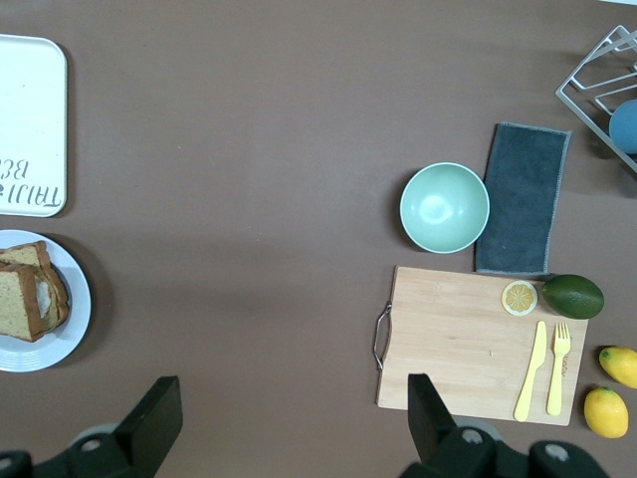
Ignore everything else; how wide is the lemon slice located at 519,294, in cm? About 5.7 cm
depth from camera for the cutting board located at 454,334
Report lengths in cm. About 62.2 cm
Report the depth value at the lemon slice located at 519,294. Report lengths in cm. About 61.7 cm
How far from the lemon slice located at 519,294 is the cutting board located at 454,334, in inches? About 4.8 in
